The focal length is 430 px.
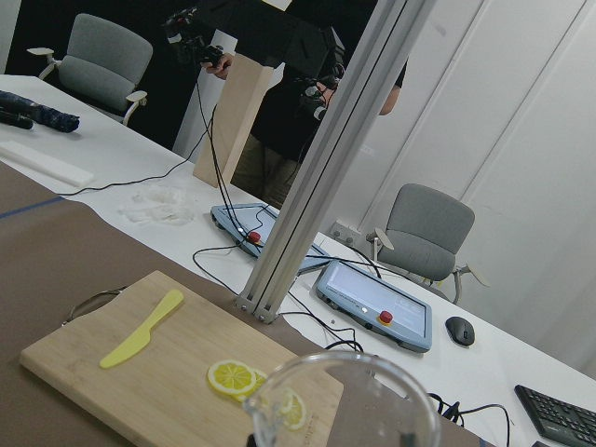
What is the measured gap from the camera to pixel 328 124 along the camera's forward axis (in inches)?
22.31

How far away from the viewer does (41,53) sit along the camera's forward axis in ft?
7.304

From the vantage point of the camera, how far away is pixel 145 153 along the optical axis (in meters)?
1.353

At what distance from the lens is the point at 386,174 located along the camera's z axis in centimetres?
250.3

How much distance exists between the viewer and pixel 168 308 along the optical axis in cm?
58.5

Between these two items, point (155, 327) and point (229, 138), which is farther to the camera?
point (229, 138)

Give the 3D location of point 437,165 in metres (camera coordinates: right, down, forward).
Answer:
(0.773, -0.318, 2.412)

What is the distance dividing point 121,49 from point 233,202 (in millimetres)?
1623

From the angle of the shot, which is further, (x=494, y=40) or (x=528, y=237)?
(x=528, y=237)

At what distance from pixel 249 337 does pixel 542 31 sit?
223.0cm

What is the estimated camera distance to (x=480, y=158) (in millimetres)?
2338

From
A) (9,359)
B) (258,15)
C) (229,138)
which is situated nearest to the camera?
(9,359)

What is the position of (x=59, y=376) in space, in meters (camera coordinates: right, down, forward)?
(-0.246, 0.159, 0.440)

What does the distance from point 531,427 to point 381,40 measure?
876mm

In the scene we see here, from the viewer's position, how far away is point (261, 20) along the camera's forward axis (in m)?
1.167

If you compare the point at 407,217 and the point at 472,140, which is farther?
the point at 472,140

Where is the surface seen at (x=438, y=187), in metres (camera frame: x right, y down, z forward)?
(0.791, -0.196, 2.451)

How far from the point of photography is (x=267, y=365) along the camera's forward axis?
579mm

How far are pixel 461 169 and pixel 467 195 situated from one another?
0.150m

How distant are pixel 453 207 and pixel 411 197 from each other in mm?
226

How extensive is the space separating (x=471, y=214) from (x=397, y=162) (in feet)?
1.744

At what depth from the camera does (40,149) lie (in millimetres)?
1087

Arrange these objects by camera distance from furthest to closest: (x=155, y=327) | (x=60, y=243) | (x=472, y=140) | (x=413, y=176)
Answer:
(x=413, y=176) > (x=472, y=140) > (x=60, y=243) > (x=155, y=327)
